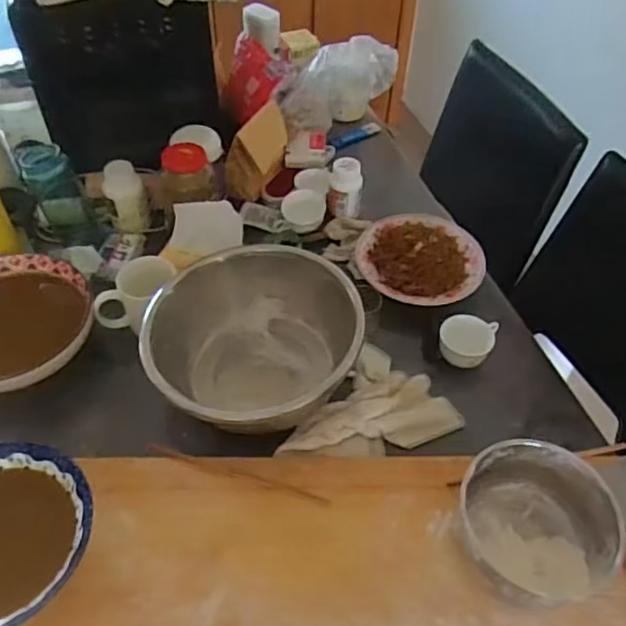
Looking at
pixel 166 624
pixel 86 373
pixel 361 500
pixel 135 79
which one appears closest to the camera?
pixel 166 624

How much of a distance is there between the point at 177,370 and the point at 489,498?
40.0cm

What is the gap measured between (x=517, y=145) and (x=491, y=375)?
45.4 centimetres

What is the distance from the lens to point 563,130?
3.244 feet

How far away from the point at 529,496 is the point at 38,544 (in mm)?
711

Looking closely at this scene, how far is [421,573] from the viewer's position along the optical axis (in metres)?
0.637

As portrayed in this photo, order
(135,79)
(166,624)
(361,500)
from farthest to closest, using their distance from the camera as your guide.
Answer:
1. (135,79)
2. (361,500)
3. (166,624)

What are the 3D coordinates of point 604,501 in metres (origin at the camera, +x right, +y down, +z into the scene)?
(0.292, 0.189, 0.613)

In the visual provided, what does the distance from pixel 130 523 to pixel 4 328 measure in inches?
19.44

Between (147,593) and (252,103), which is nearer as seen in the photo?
(147,593)

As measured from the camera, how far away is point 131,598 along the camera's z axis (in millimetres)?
613

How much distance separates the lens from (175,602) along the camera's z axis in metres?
0.611

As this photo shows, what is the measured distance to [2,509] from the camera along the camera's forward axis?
0.909 metres

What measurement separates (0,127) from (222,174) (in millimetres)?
413

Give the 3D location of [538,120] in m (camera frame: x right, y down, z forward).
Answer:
(0.376, -0.321, 1.020)

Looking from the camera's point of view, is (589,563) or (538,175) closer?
(589,563)

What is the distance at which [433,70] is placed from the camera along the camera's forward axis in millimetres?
2225

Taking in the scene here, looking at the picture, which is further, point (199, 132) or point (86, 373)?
point (199, 132)

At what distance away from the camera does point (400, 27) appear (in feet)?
7.057

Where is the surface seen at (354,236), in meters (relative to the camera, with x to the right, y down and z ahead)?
(0.066, -0.121, 0.970)

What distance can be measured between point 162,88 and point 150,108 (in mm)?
37

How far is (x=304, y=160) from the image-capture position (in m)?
1.078

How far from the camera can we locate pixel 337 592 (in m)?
0.619
